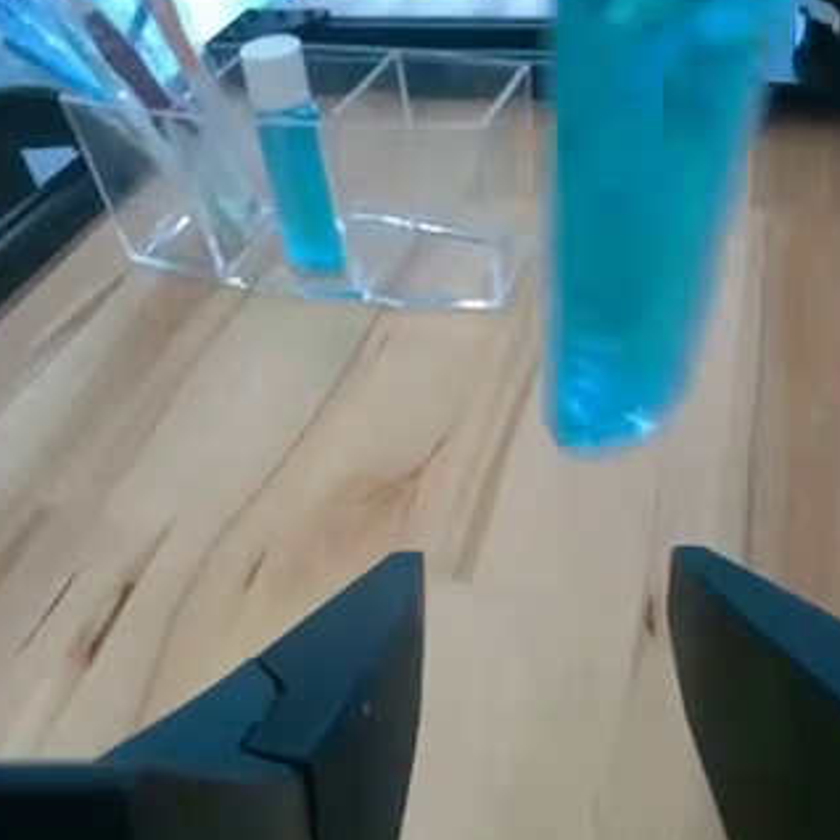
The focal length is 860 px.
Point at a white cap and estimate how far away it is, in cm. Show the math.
Position in the image: (276, 72)
Edges: (268, 35), (282, 108)
Size in pixels = √((282 - 268)² + (108 - 35)²) = 74 px
Physical size ≈ 2.8 cm
Depth = focal length × physical size / size in pixels = 860 × 2.8 / 74 = 32.5 cm
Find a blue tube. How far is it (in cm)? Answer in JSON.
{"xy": [669, 6], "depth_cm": 9.1}
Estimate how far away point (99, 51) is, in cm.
30.5
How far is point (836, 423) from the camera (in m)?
0.282
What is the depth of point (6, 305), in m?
0.380
